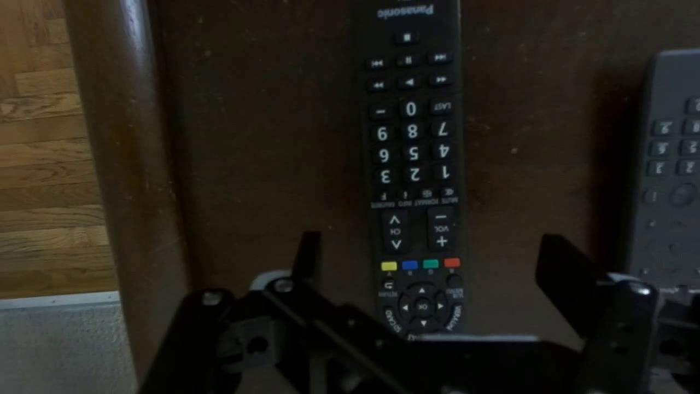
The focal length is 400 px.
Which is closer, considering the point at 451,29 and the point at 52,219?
the point at 451,29

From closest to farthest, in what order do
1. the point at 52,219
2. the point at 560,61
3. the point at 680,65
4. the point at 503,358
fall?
the point at 503,358, the point at 680,65, the point at 560,61, the point at 52,219

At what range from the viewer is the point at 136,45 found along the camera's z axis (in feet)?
0.680

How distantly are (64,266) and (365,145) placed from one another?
111.6cm

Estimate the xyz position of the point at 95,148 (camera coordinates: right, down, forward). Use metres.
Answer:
(-0.131, -0.026, 0.204)

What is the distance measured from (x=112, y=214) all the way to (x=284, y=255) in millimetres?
94

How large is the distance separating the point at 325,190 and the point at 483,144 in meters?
0.091

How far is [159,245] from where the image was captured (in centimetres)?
22.4

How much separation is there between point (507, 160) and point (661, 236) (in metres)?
0.081

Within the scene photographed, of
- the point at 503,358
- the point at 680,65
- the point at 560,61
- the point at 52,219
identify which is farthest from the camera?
the point at 52,219

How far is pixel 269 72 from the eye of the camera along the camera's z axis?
21.8 cm

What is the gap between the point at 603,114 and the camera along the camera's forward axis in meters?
0.210

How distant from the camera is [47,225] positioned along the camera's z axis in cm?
99.8

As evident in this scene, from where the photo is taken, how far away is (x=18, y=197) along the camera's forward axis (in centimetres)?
99.0

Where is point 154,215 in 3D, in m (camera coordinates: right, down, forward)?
(-0.109, 0.009, 0.220)

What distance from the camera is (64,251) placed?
100.7 cm

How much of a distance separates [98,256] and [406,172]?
1053mm

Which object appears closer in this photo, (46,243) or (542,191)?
(542,191)

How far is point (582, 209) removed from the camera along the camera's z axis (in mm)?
221

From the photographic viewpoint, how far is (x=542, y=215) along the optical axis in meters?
0.223

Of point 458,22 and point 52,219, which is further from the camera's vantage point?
point 52,219

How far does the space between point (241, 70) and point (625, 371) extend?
0.209 meters

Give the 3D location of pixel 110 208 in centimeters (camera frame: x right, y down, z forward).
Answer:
(-12.8, 0.5, 21.1)
